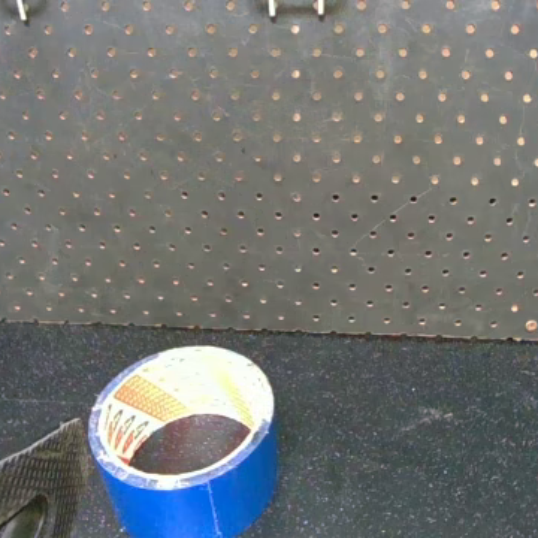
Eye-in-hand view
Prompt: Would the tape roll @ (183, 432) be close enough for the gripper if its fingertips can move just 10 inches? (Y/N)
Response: Y

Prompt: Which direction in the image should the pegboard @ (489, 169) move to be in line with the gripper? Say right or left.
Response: left

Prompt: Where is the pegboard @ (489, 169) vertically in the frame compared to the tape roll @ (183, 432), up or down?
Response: up

